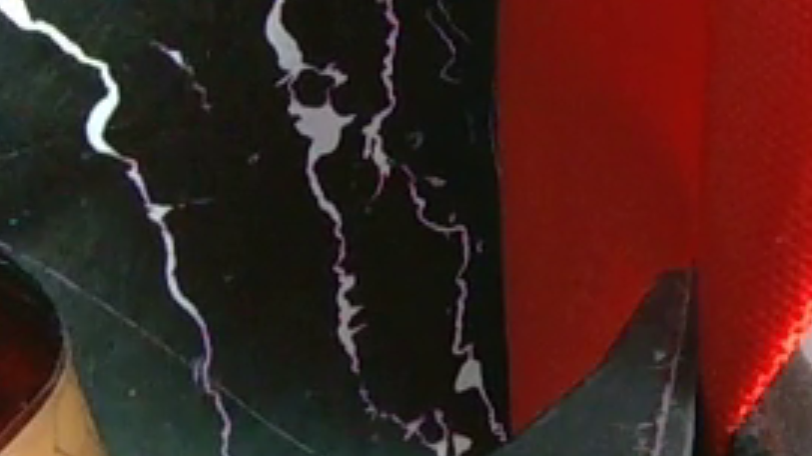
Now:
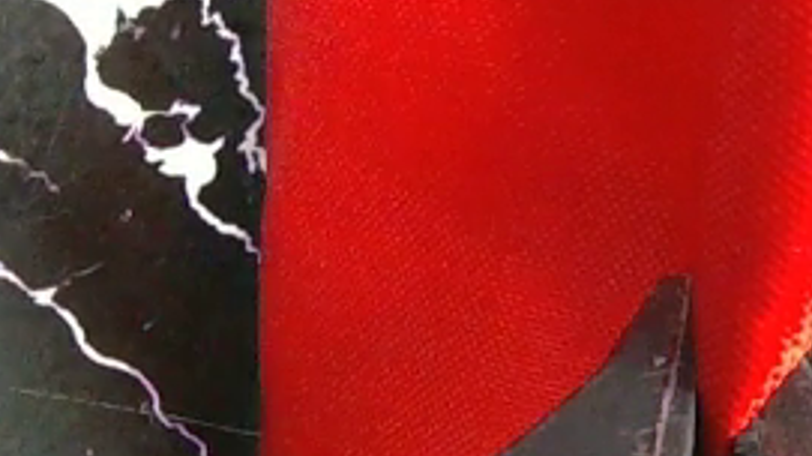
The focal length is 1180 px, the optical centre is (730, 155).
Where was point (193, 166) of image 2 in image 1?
[322, 132]
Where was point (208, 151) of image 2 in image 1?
[338, 123]
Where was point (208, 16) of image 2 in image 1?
out of view
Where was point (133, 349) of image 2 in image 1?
[208, 299]
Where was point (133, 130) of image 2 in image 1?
[288, 77]
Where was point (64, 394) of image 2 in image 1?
[135, 321]
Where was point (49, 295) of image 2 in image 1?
[162, 213]
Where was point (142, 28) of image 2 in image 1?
out of view
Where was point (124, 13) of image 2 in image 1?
out of view
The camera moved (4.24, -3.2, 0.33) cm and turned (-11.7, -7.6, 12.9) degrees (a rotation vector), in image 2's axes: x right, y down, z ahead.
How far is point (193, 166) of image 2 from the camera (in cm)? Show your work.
Match in image 1: (322, 132)
Lens distortion: small
With the camera's turn undone = (322, 132) rotated by (11.7, 7.6, -12.9) degrees = (463, -33)
Disparity in x = 463 - 193 = 270 px
Pixels from centre = 463 - 730 = -267 px
Depth = (focal length * move right - pixels from centre * move ahead) / disparity = (1180 * 4.24 - (-267) * 0.33) / 270 = (5003.2 - (-88.11)) / 270 = 5091.31 / 270 = 18.9 cm
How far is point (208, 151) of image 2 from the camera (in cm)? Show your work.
Match in image 1: (338, 123)
Lens distortion: small
With the camera's turn undone = (338, 123) rotated by (11.7, 7.6, -12.9) degrees = (475, -45)
Disparity in x = 475 - 208 = 267 px
Pixels from centre = 475 - 730 = -255 px
Depth = (focal length * move right - pixels from centre * move ahead) / disparity = (1180 * 4.24 - (-255) * 0.33) / 267 = (5003.2 - (-84.15)) / 267 = 5087.35 / 267 = 19.1 cm
